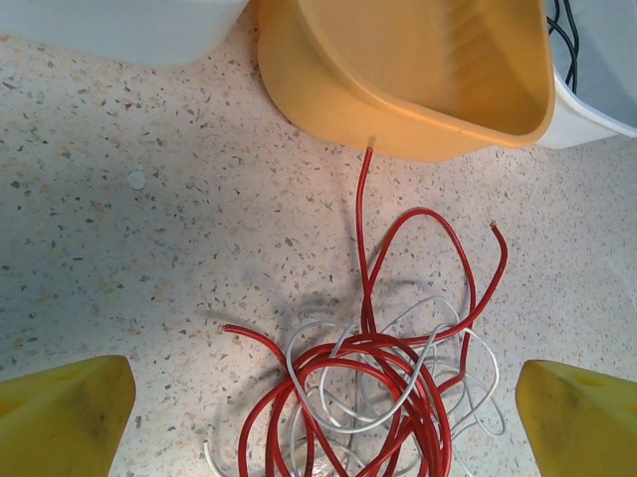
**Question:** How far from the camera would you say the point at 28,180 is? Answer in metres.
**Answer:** 0.139 metres

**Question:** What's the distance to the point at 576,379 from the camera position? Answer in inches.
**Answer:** 3.1 inches

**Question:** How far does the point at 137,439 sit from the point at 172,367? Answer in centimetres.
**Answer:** 2.8 centimetres

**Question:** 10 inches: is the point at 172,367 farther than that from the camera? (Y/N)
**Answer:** N

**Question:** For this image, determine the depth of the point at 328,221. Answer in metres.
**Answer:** 0.204 metres

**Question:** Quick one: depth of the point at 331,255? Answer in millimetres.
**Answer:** 201 millimetres

